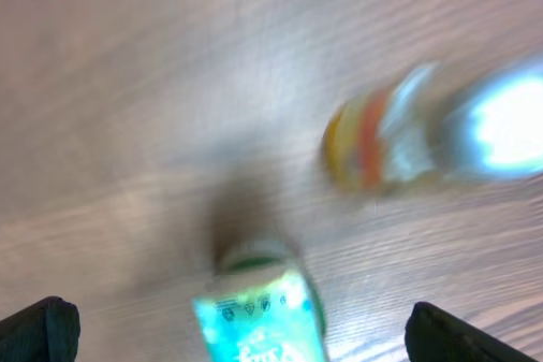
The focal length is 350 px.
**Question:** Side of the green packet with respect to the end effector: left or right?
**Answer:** right

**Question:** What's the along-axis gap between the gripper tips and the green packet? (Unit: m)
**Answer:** 0.051 m

